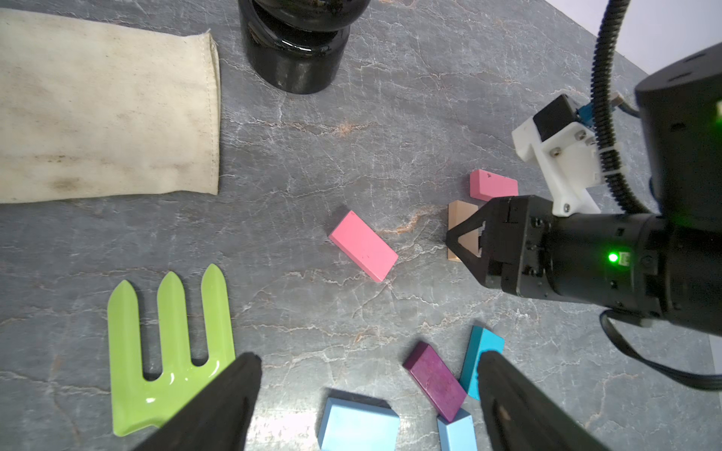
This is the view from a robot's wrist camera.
Per the wrist feed, pointing the jaws at the light blue brick at (359, 426) needs a move down.
Per the wrist feed, pointing the jaws at the green garden fork needs a move down.
For the fingers to line up with the green garden fork, the hand should shift 14 cm to the left.
